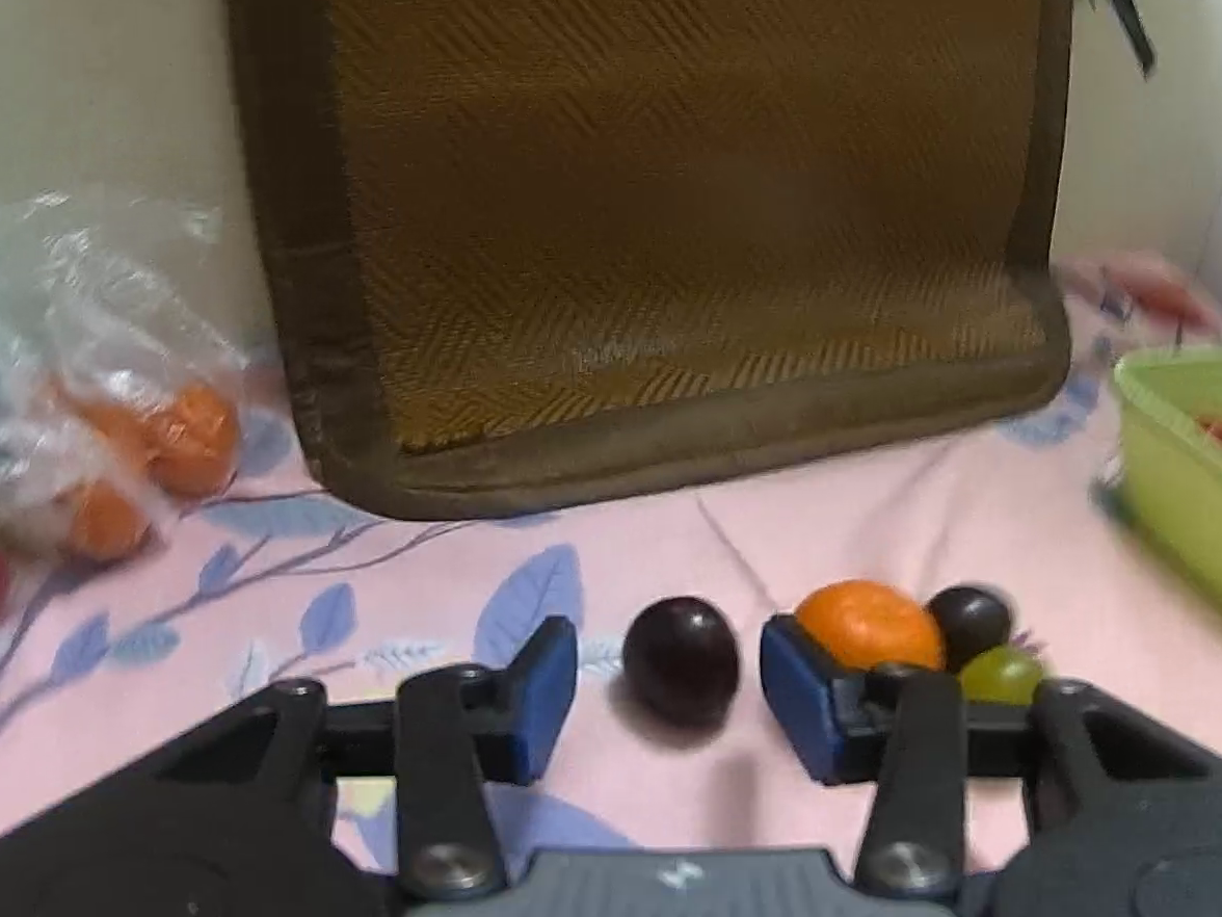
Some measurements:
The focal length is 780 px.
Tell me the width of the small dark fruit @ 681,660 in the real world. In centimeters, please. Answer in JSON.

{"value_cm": 2.5}

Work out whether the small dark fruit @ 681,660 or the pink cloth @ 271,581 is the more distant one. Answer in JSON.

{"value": "pink cloth"}

